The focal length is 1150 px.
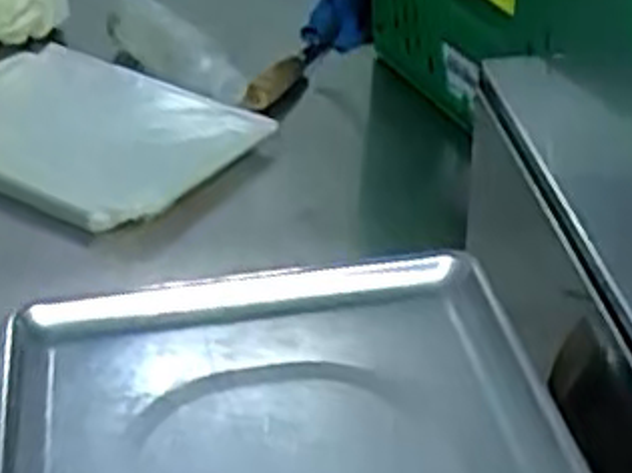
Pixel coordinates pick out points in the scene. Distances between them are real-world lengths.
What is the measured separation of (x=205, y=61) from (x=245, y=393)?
0.45m

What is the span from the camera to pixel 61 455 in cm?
48.3

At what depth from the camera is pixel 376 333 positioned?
54.0cm

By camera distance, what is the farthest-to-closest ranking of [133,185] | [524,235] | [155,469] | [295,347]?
[524,235], [133,185], [295,347], [155,469]

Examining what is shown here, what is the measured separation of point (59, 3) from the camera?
1.00m

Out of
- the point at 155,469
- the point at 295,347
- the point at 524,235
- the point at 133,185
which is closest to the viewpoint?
the point at 155,469

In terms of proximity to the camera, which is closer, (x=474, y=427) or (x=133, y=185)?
(x=474, y=427)

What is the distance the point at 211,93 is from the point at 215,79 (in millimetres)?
13

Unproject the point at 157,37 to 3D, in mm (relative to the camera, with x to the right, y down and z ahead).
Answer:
(-130, -164, 940)

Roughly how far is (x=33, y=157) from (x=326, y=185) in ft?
0.99

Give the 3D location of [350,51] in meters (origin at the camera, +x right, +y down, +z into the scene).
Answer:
(0.030, -0.163, 1.005)

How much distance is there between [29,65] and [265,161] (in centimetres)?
22.6

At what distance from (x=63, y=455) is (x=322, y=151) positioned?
0.57m

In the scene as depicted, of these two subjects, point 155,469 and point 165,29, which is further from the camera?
point 165,29

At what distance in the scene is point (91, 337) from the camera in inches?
20.95

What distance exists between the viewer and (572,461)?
1.570 ft

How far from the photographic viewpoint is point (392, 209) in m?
1.02

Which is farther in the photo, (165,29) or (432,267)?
(165,29)

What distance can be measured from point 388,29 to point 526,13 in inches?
8.86

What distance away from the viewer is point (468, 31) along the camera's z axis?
2.684ft

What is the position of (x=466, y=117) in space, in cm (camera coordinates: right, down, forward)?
(11.6, -9.2, 88.3)

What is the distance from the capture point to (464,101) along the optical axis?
87.1 centimetres

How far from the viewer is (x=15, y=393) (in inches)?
20.33
